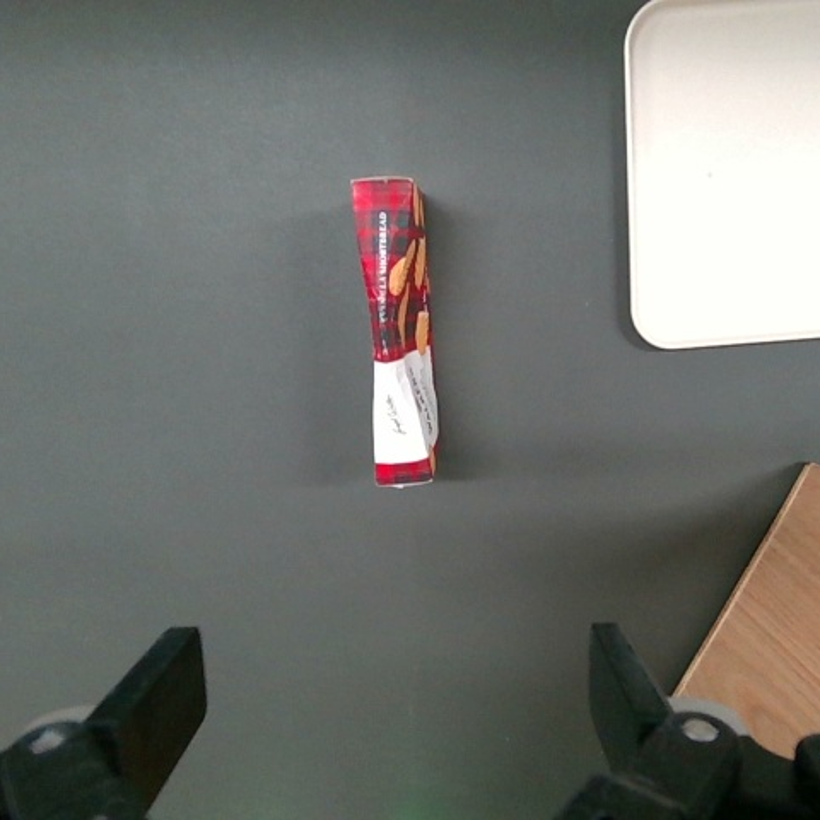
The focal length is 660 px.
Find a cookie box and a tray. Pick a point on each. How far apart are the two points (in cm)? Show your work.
Cookie box: at (398, 333), depth ~ 45.1 cm
Tray: at (812, 169), depth ~ 52.0 cm
Gap in the image plane ~ 35.1 cm
Depth gap = 52.0 - 45.1 = 6.9 cm
Distance = sqrt(gap in the image plane**2 + depth gap**2) = sqrt(35.1**2 + 6.9**2) = 35.8 cm
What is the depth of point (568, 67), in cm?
50.6
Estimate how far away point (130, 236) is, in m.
0.53
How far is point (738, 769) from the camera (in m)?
0.10
